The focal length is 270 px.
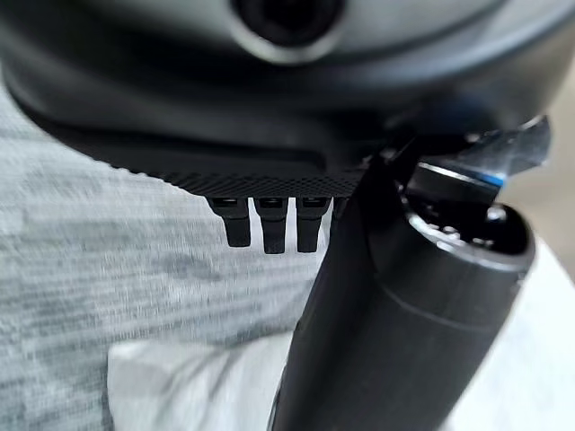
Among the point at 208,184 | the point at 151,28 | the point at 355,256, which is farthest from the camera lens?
the point at 208,184

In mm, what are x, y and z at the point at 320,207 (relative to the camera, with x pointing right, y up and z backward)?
(10, 9, -138)

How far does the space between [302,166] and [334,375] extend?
0.053m

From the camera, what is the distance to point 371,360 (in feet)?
0.198

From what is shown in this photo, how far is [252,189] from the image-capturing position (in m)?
0.092

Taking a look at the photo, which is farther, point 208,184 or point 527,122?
point 208,184

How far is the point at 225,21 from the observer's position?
4.0cm

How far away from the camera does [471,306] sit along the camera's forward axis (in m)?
0.051

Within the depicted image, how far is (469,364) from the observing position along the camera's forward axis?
5.8cm

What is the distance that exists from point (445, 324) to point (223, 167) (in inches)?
2.35

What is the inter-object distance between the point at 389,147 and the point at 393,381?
5.1cm

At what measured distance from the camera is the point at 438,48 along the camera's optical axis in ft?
0.136

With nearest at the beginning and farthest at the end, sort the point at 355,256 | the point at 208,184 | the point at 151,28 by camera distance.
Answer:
the point at 151,28, the point at 355,256, the point at 208,184

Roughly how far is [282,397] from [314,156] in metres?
0.081

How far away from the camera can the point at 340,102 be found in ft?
0.156

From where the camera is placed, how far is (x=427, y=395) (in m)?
0.061

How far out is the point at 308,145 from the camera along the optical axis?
5.7 centimetres

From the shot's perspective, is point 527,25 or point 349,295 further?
point 349,295

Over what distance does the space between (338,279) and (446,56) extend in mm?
47

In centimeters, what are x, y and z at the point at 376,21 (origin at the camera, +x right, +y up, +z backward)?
(1.1, 2.9, -3.9)

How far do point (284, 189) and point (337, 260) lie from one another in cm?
3.6

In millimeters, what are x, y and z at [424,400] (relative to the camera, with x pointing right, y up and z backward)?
(28, -40, -62)
